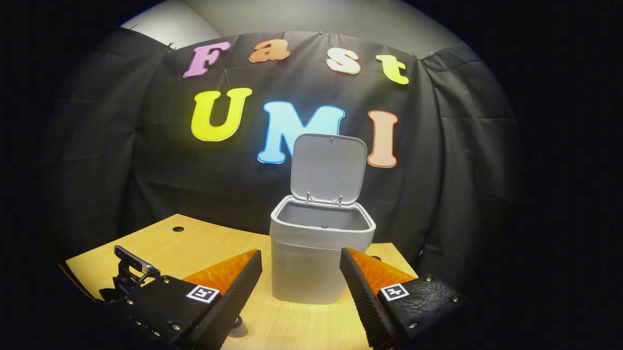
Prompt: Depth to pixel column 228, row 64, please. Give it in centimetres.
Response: 58.4 cm

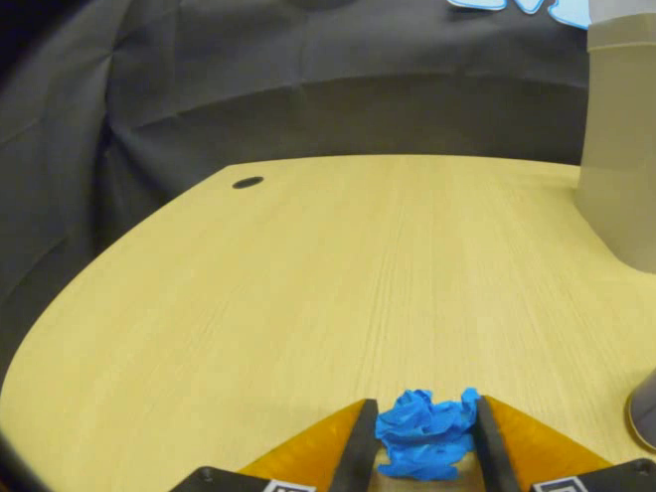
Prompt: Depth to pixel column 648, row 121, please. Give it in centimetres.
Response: 14.3 cm

